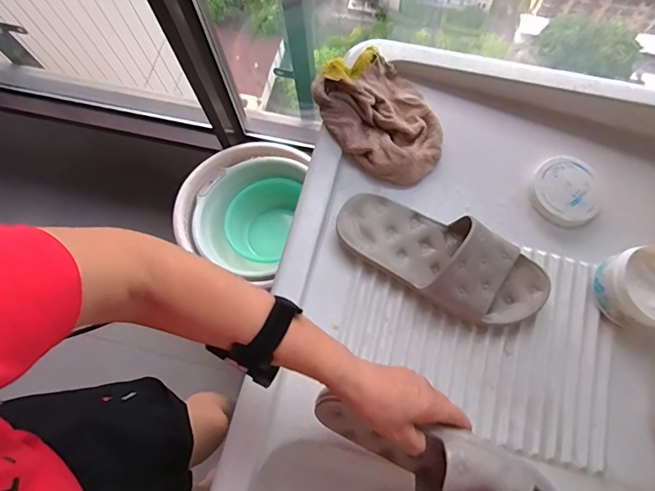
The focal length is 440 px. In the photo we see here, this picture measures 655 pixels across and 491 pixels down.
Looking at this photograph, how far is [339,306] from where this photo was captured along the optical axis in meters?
0.549

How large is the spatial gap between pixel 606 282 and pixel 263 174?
2.551 ft

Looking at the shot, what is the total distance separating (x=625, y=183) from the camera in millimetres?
601

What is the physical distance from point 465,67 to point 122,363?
1.116m

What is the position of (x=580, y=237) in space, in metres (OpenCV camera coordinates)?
(0.343, -0.011, 0.597)

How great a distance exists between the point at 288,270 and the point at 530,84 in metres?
0.434

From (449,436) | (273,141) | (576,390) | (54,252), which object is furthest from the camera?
(273,141)

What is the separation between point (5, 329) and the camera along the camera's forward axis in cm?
21.7

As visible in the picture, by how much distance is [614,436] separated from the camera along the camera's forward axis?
52.3cm

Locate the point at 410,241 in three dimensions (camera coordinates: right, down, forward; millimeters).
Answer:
(104, -5, 553)

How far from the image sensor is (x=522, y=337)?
1.793ft

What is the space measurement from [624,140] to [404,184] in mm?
311

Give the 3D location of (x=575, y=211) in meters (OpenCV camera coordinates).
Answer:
(0.331, -0.046, 0.588)

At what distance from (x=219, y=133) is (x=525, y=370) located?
918 mm

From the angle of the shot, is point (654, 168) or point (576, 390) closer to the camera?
point (576, 390)

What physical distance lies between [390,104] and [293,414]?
0.431 m

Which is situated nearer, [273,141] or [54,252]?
[54,252]

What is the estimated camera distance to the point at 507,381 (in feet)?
1.747

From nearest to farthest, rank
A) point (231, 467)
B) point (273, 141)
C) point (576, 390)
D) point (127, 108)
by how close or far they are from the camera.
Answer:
point (231, 467)
point (576, 390)
point (273, 141)
point (127, 108)

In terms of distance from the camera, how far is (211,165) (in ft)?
3.459

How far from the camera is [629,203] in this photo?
0.597 meters

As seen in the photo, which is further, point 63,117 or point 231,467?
point 63,117

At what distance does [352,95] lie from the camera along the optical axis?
59.7cm
